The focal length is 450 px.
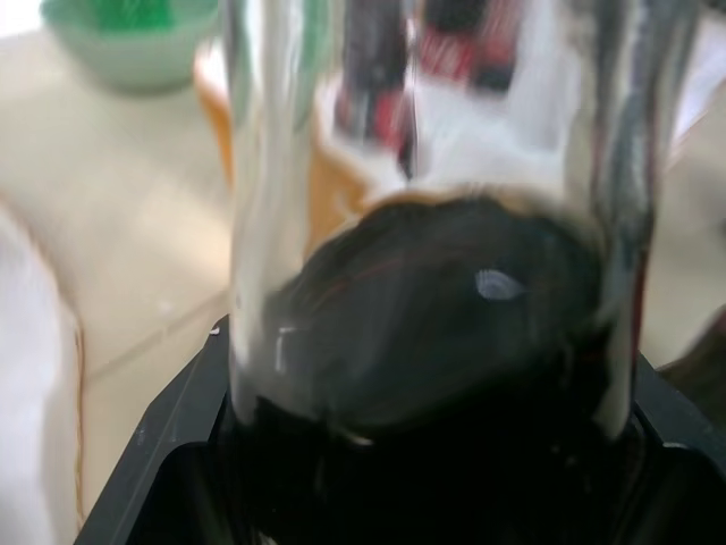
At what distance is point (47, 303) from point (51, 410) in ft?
0.204

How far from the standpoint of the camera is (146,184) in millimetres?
305

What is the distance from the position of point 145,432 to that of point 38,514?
5.54 inches

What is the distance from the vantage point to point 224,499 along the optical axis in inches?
2.42

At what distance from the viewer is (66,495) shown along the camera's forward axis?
0.569 feet

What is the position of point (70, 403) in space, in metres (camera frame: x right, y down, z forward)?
(-0.131, 0.058, 0.199)

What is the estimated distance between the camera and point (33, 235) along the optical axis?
0.880 feet

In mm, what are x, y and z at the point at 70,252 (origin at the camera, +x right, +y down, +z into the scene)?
(-174, -13, 264)

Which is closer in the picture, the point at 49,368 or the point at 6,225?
the point at 49,368

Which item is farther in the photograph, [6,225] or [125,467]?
[6,225]

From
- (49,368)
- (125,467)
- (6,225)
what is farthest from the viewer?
(6,225)

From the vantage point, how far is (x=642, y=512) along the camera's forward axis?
0.063 metres

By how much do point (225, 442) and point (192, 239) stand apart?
23.7cm

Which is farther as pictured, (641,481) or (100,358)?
(100,358)

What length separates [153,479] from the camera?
0.056m

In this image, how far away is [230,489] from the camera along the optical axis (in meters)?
0.062

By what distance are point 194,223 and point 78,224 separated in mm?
71

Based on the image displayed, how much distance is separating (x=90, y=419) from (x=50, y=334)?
4.4 cm

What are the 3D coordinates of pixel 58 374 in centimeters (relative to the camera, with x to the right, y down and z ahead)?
(-13.7, 4.5, 19.8)

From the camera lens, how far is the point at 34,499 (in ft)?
0.517

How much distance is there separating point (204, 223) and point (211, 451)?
0.812 feet

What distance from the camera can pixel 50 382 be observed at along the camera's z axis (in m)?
0.192

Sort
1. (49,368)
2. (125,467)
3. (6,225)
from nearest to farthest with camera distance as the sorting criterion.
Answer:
(125,467), (49,368), (6,225)
